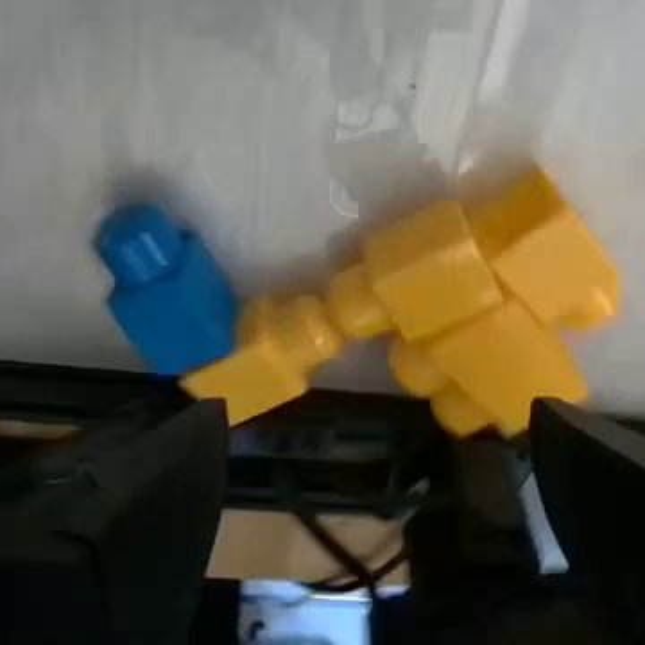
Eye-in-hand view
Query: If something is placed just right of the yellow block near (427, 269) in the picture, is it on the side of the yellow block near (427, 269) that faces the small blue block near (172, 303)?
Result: no
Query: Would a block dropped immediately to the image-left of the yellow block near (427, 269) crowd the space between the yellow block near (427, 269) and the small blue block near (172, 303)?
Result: yes
